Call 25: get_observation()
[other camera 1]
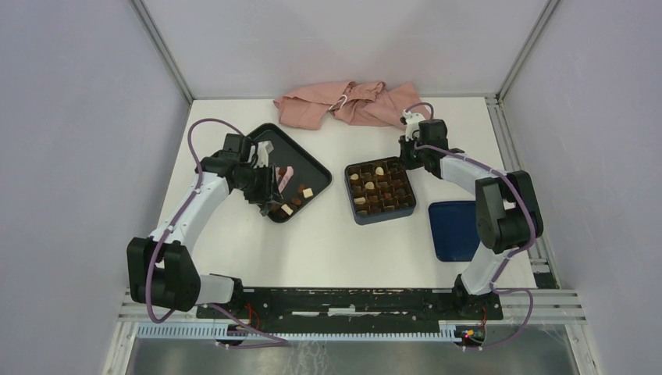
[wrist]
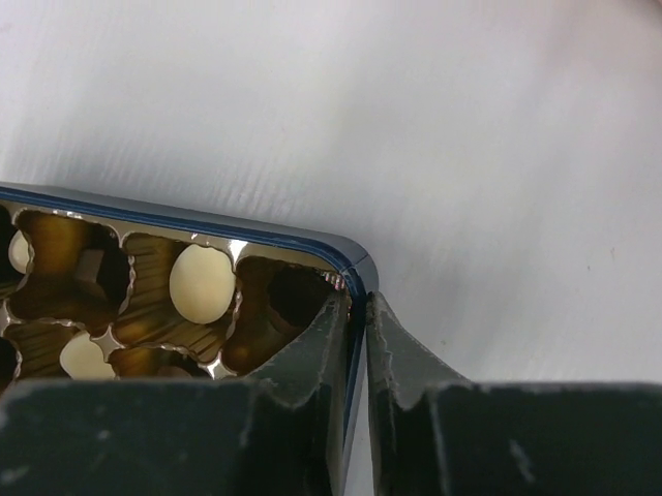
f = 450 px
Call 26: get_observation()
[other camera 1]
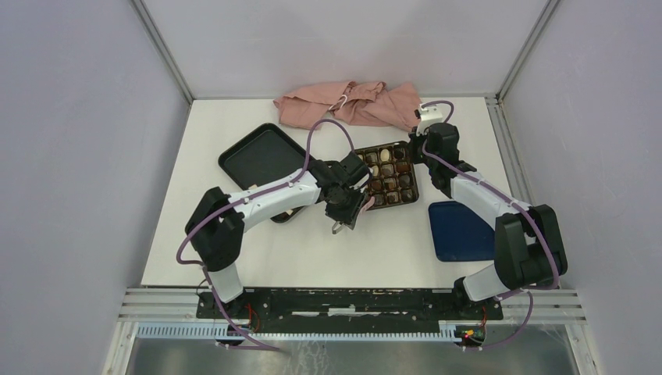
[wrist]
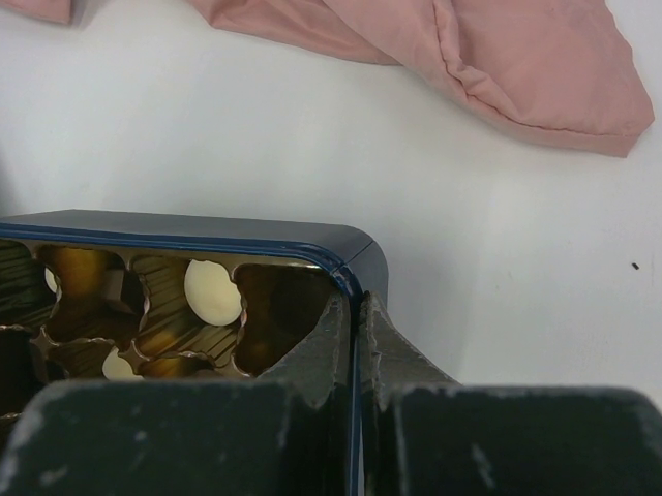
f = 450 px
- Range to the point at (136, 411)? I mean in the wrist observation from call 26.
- 1.3 in
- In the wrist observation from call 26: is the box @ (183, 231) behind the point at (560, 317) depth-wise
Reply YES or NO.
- NO
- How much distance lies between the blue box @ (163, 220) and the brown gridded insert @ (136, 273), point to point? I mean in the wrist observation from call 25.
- 1.3 in
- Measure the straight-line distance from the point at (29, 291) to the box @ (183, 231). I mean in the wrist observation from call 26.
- 3.6 in
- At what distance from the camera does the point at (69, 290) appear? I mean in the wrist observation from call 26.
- 7.7 in
